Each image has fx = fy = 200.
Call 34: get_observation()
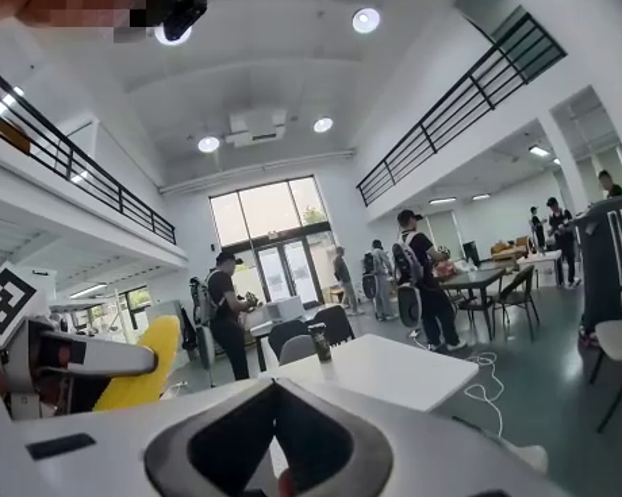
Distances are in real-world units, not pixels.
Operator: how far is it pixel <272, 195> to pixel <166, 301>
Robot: Estimated: 4.60 metres.
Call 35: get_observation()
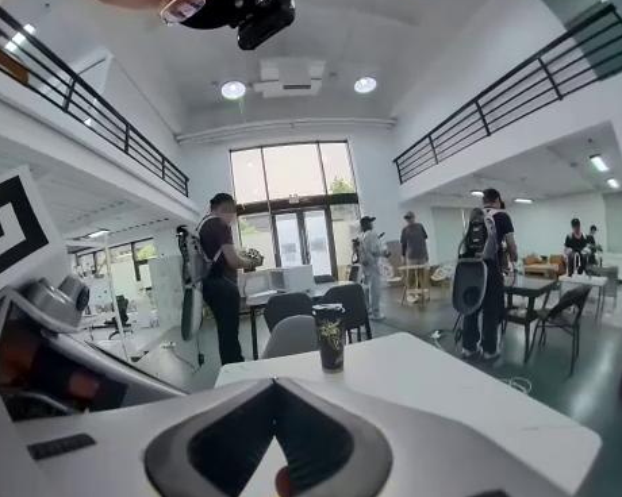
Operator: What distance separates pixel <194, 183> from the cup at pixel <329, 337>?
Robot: I'd say 6.00 metres.
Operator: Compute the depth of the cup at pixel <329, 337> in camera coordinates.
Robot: 0.52 metres, roughly.
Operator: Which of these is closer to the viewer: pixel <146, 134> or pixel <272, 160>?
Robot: Looks like pixel <146, 134>.
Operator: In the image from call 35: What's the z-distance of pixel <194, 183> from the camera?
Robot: Close to 5.08 metres.
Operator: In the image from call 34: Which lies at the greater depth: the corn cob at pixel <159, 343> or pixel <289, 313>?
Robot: pixel <289, 313>
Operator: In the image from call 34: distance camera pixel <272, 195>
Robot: Looks like 6.60 metres.
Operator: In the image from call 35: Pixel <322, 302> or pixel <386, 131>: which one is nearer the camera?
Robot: Pixel <322, 302> is the nearer one.
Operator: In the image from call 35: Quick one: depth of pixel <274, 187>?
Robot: 5.77 metres from the camera.
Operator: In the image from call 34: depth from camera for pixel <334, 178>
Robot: Looks like 6.95 metres.
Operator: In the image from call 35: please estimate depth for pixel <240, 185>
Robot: Somewhere near 5.55 metres.
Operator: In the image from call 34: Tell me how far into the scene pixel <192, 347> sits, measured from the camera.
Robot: It's 4.60 metres away.
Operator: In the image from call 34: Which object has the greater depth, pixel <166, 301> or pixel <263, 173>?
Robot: Looks like pixel <263, 173>.
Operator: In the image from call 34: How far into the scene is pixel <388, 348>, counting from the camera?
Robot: Pixel <388, 348> sits about 0.91 metres away.
